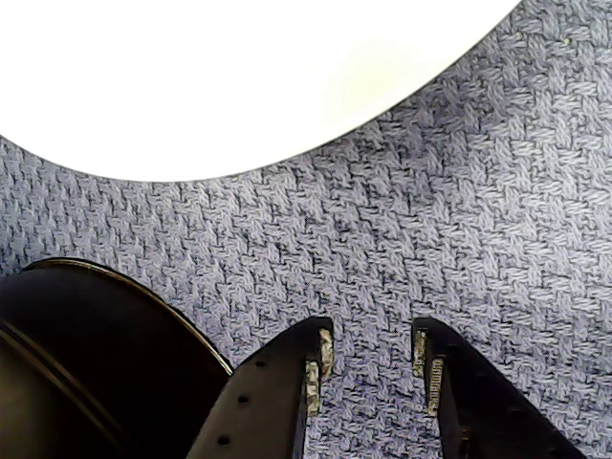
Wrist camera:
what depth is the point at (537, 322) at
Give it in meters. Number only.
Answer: 0.121
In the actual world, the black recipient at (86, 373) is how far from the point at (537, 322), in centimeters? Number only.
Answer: 11.5
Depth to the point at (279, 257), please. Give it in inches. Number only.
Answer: 5.7
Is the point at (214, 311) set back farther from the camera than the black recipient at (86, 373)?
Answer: yes
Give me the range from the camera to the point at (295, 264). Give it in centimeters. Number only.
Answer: 14.4
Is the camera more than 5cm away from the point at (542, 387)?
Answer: yes
